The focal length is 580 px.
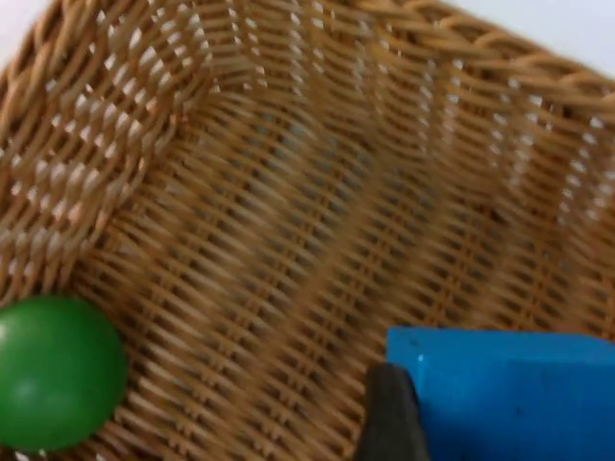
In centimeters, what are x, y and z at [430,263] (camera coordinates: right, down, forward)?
(4.2, 0.6, 19.8)

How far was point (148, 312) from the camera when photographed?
0.20m

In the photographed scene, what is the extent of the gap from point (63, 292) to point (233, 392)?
0.224 ft

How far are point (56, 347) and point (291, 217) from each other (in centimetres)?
8.7

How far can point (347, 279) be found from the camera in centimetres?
19.8

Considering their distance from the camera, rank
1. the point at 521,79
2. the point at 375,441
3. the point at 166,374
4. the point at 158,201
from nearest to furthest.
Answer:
the point at 375,441 → the point at 521,79 → the point at 166,374 → the point at 158,201

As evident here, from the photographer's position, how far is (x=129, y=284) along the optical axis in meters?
0.20

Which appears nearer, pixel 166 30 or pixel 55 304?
pixel 55 304

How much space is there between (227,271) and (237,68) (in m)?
0.08

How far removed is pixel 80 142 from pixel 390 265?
0.360 feet

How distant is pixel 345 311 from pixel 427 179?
0.183 ft

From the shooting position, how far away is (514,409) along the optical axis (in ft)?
0.38

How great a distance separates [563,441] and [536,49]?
4.06 inches

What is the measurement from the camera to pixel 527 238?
198 mm

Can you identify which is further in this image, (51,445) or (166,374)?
(166,374)

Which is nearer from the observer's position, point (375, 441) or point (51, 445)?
point (375, 441)

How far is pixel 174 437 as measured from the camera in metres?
0.18

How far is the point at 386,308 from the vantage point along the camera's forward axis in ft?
0.64

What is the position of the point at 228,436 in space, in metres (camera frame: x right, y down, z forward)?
(-0.025, 0.060, 0.185)

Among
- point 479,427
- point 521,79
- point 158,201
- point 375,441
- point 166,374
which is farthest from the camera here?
point 158,201

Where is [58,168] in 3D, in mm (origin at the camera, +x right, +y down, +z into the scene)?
(-79, -25, 188)

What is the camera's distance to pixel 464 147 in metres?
0.19

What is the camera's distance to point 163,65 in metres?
0.20
